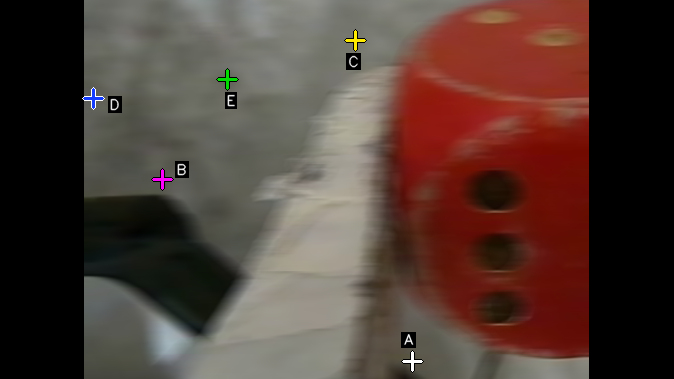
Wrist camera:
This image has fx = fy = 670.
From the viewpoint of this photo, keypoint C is 56 cm away.
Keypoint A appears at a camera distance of 61 cm.
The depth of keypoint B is 63 cm.
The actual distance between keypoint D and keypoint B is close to 9 cm.
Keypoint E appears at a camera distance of 60 cm.
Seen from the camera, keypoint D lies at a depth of 63 cm.
